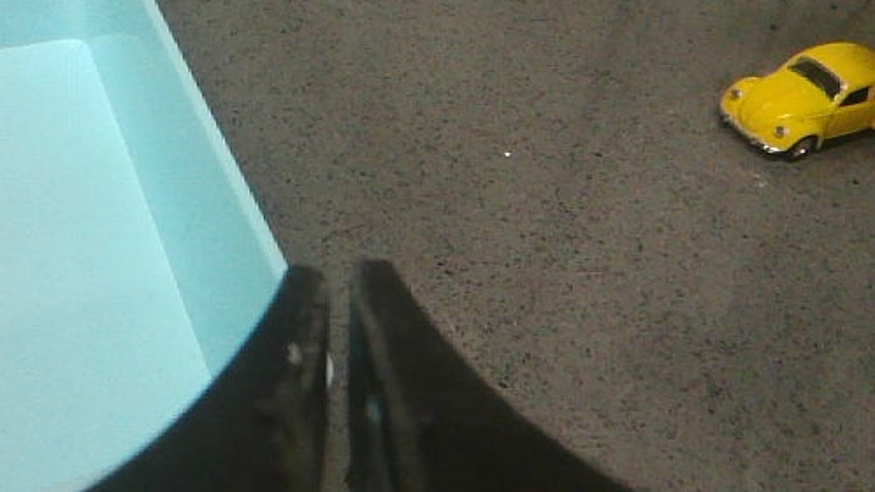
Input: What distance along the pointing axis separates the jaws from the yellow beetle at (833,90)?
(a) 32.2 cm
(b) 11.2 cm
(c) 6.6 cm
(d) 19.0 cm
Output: a
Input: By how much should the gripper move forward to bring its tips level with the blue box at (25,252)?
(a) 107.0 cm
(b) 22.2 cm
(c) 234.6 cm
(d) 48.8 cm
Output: b
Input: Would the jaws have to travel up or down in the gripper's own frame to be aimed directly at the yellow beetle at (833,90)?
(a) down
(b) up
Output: a
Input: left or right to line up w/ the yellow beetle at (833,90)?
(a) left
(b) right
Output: b
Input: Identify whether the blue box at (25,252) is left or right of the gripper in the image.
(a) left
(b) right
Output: a
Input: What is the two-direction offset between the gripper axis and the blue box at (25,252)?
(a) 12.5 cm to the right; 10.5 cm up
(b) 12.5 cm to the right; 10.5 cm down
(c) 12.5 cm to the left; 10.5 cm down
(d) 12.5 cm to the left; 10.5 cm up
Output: c
